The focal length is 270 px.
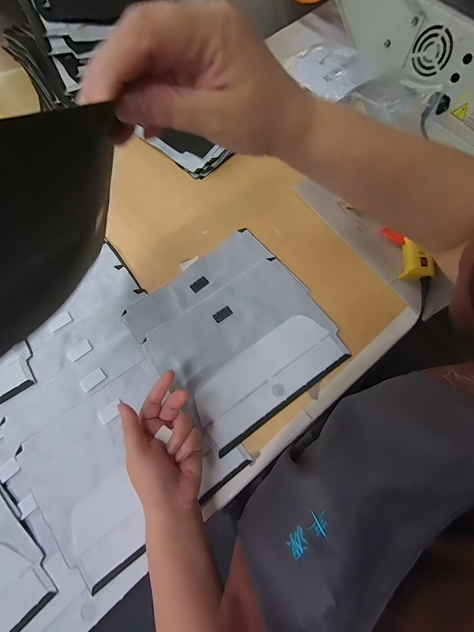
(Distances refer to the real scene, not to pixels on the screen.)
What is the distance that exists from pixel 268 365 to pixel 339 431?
0.482ft

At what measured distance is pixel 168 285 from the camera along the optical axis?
1.437ft

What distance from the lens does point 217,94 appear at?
0.153 m

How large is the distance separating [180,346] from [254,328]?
0.372 ft

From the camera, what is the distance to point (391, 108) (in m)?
0.493

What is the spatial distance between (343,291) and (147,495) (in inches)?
14.65

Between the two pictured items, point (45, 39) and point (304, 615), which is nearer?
point (304, 615)

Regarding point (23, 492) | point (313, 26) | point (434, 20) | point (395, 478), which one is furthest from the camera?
point (313, 26)

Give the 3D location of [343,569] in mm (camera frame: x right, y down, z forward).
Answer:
(70, 165, 178)

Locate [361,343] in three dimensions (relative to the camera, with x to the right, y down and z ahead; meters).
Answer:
(0.185, 0.042, 0.406)

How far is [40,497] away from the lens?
345mm

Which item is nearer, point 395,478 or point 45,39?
point 395,478

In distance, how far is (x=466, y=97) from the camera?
0.519m

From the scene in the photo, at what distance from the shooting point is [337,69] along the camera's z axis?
0.537 m

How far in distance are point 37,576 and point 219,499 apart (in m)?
0.224

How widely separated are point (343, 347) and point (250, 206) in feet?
0.946

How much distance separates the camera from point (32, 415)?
372 millimetres

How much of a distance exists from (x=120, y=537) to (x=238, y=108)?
44.8cm

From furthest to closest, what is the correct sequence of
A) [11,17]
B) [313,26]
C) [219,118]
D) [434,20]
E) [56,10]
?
[313,26]
[11,17]
[434,20]
[56,10]
[219,118]

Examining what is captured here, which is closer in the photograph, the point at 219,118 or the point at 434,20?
the point at 219,118

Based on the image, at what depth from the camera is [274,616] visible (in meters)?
0.183

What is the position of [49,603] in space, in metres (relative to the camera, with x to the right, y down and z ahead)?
(-0.216, 0.331, 0.314)

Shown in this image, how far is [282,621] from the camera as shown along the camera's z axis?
0.583 feet
